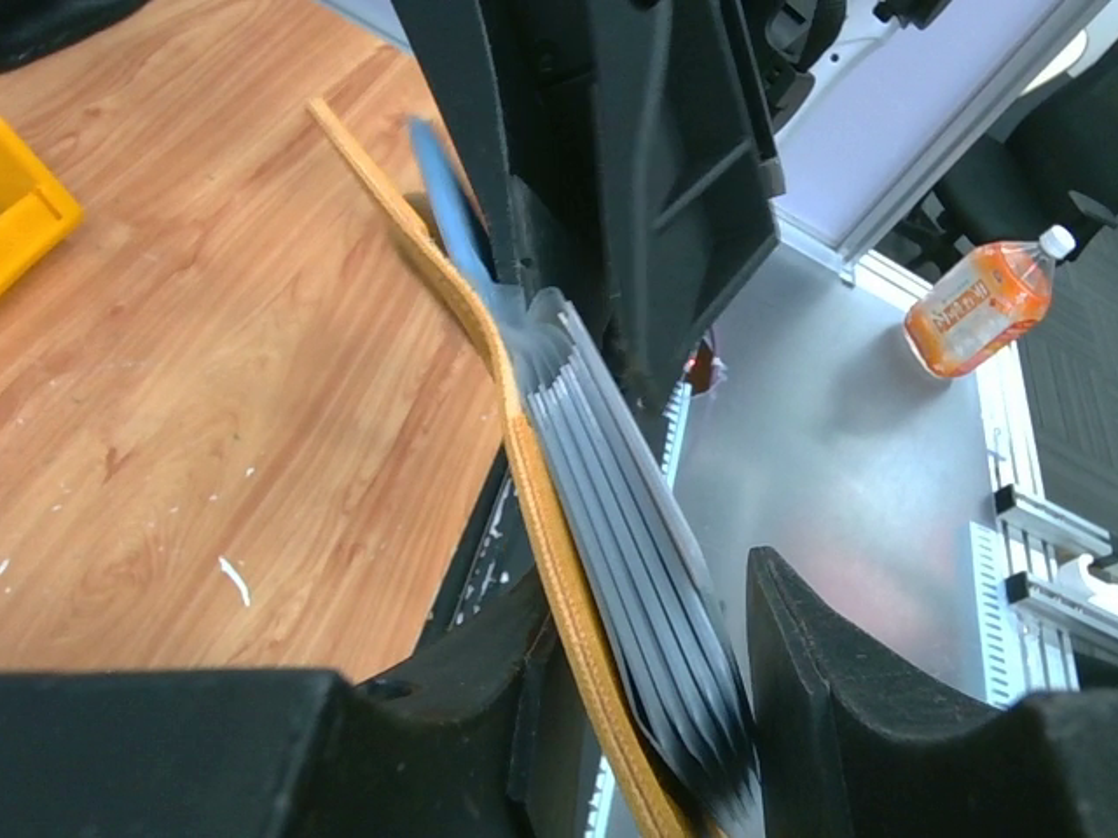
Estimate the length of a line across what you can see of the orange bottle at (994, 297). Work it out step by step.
Physical size ≈ 10.2 cm
Edge pixels: (965, 256), (1021, 333)
Apparent size = √((1021 - 965)² + (333 - 256)²) = 95 px
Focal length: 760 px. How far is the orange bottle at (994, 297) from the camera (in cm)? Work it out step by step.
Distance from the camera = focal length × physical size / apparent size = 760 × 10.2 / 95 = 81.6 cm
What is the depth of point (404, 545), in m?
0.49
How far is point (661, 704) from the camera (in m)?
0.10
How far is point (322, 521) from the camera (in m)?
0.47
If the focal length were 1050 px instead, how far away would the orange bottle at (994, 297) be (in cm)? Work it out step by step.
Distance from the camera = focal length × physical size / apparent size = 1050 × 10.2 / 95 = 112.7 cm
